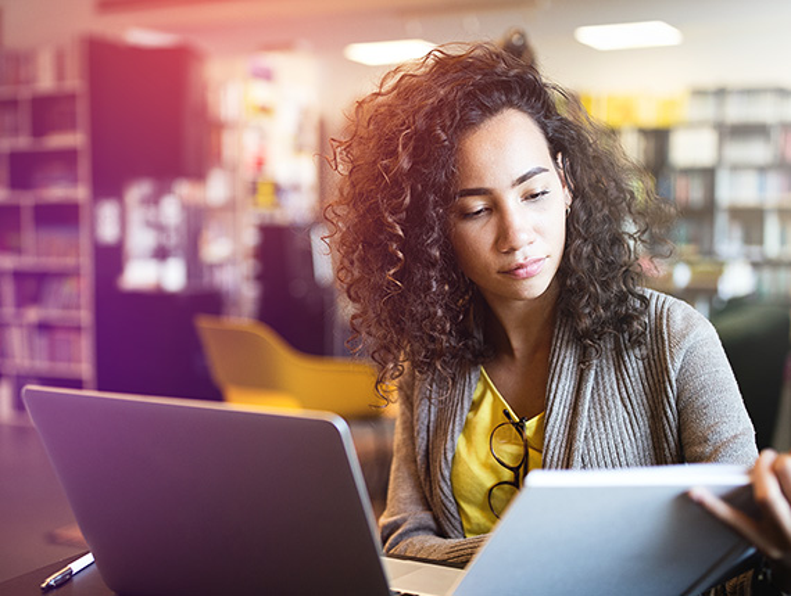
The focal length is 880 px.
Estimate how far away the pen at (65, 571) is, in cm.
110.0
